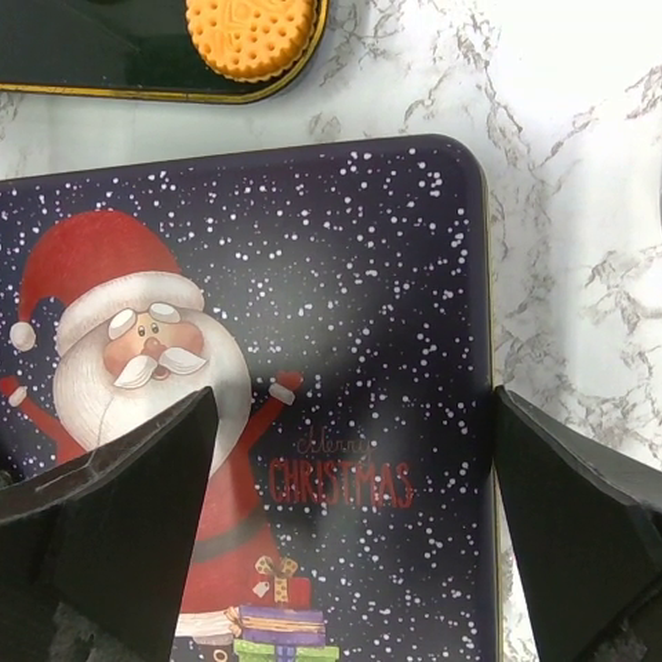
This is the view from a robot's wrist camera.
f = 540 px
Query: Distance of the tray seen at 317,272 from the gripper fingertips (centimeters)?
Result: Approximately 3.8 cm.
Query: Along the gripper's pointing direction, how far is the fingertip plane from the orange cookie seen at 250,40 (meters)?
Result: Approximately 0.122 m.
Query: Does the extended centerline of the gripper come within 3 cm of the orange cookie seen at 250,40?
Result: No.
